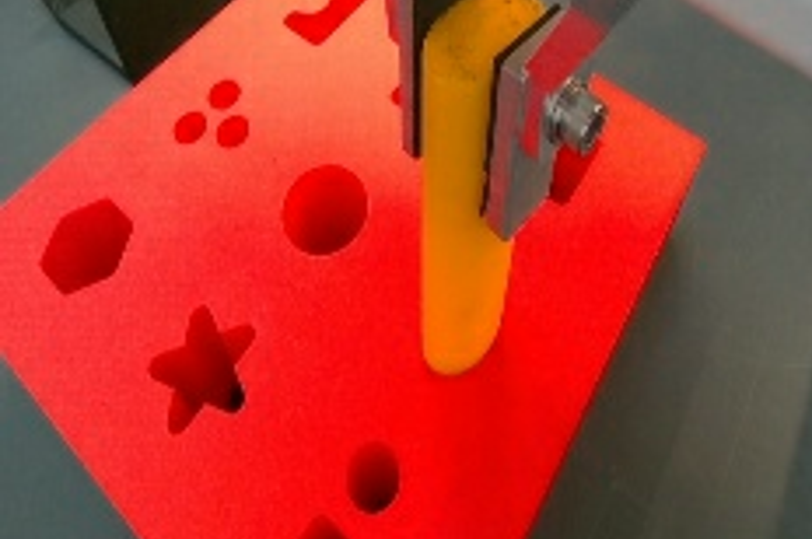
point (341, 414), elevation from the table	49mm
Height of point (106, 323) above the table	49mm
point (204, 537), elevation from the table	49mm
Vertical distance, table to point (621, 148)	49mm
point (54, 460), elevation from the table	0mm
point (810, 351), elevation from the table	0mm
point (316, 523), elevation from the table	47mm
